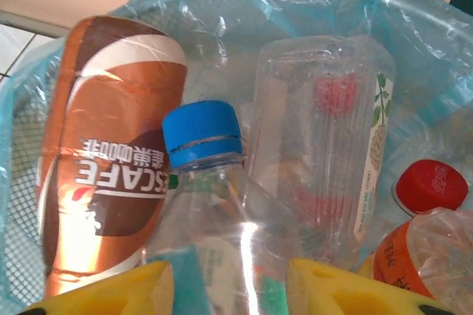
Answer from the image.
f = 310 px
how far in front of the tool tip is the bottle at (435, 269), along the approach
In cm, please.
Roughly 1.5 cm.
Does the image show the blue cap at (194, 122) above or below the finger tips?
In the image, the blue cap at (194, 122) is above the finger tips.
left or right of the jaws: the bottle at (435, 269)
That's right.
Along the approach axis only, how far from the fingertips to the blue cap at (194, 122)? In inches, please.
1.6 in or so.
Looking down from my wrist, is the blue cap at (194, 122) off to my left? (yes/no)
Yes.
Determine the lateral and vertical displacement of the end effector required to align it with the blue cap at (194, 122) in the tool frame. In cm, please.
It's 1.2 cm to the left and 3.4 cm up in the gripper's frame.
